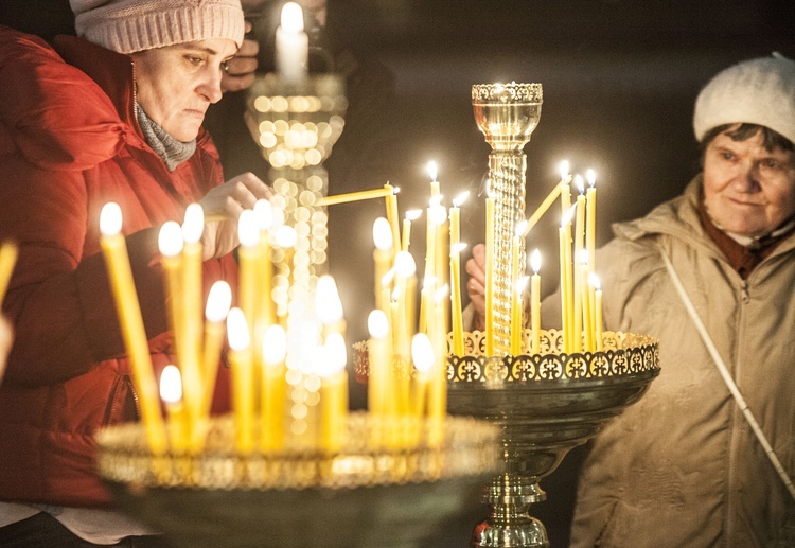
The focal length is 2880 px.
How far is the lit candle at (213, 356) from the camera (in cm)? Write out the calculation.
Opposite edges: (225, 281), (201, 414)
Actual size ≈ 14.6 cm
Size in the image = √((225 − 201)² + (414 − 281)²) = 135 px
Depth = focal length × actual size / size in the image = 2880 × 14.6 / 135 = 311.5 cm
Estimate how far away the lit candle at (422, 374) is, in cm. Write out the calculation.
Opposite edges: (423, 333), (422, 416)
Actual size ≈ 9.1 cm
Size in the image = √((423 − 422)² + (416 − 333)²) = 83 px
Depth = focal length × actual size / size in the image = 2880 × 9.1 / 83 = 315.8 cm
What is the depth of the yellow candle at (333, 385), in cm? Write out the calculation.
Opposite edges: (333, 331), (334, 453)
Actual size ≈ 12.7 cm
Size in the image = √((334 − 333)² + (453 − 331)²) = 122 px
Depth = focal length × actual size / size in the image = 2880 × 12.7 / 122 = 299.8 cm
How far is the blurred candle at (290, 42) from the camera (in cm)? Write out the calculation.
Opposite edges: (292, 2), (292, 83)
Actual size ≈ 8.6 cm
Size in the image = 83 − 2 = 81 px
Depth = focal length × actual size / size in the image = 2880 × 8.6 / 81 = 305.8 cm
